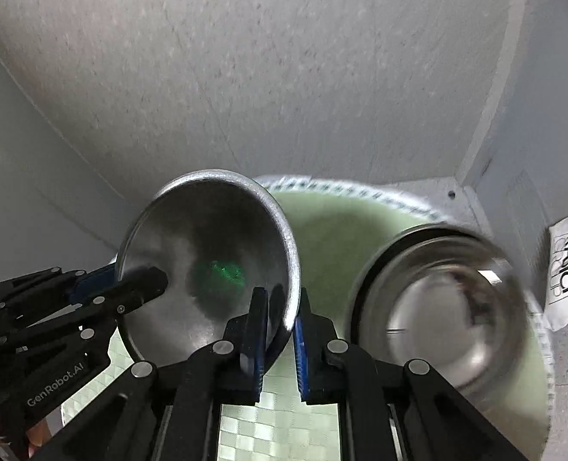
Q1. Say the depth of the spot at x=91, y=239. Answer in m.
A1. 1.042 m, roughly.

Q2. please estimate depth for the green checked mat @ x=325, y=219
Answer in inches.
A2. It's roughly 10.4 in from the lens.

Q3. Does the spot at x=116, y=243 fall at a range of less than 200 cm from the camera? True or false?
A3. True.

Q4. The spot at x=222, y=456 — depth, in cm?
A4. 17.9 cm or so.

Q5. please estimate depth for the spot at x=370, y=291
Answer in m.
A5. Its depth is about 0.168 m.

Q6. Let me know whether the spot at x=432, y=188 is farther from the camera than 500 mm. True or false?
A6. True.

